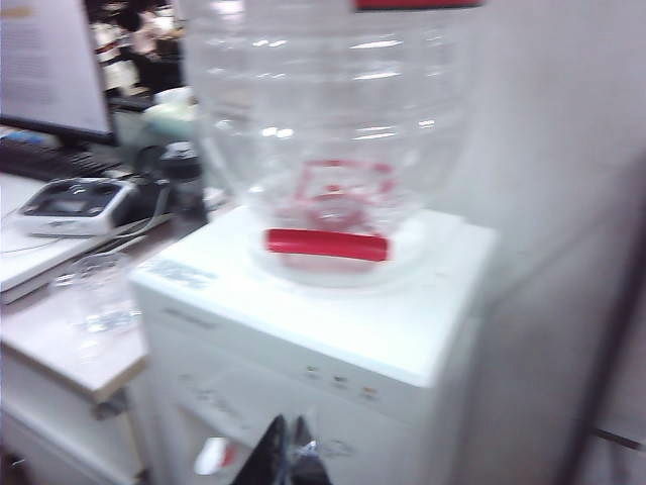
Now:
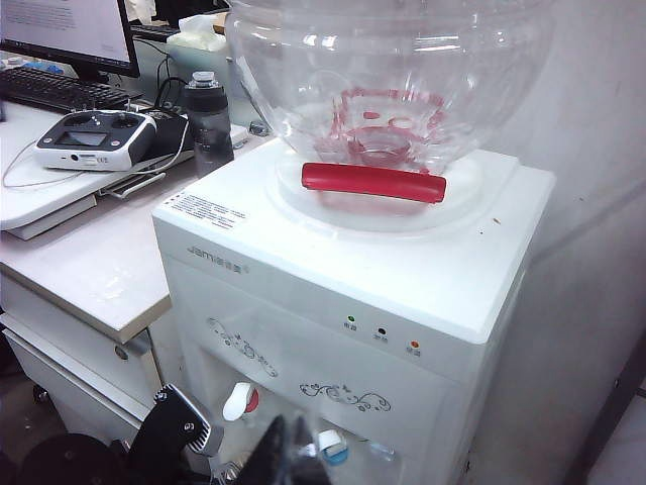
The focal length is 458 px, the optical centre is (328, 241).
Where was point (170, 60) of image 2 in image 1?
[147, 129]
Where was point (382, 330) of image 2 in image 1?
[339, 379]
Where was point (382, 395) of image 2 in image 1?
[344, 441]
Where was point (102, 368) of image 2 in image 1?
[76, 432]
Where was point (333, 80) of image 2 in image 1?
[289, 161]
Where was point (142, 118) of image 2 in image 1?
[120, 186]
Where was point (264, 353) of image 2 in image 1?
[236, 406]
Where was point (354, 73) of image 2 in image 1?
[306, 155]
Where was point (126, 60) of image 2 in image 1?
[105, 130]
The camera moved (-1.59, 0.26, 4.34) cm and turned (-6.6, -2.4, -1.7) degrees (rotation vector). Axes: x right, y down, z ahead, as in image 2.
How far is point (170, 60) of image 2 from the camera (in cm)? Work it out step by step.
In image 1: (147, 129)
Lens distortion: small
Corrected for the turn = (147, 129) rotated by (6.6, 2.4, 1.7) degrees = (167, 68)
Parallax in y = 68 − 60 = 8 px, too small to triangulate
Depth ≈ 109.2 cm
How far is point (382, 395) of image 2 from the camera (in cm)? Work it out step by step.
In image 1: (344, 441)
Lens distortion: small
Corrected for the turn = (344, 441) rotated by (6.6, 2.4, 1.7) degrees = (357, 382)
Parallax in x = 357 − 382 = -25 px
Pixels from centre = 357 − 328 = 29 px
Depth = (focal length × move right − pixels from centre × move ahead) ÷ parallax = (458 × (-1.59) − 29 × 4.34) ÷ (-25) = (-728.22 − 125.86) ÷ (-25) = -854.08 ÷ (-25) = 34.2 cm
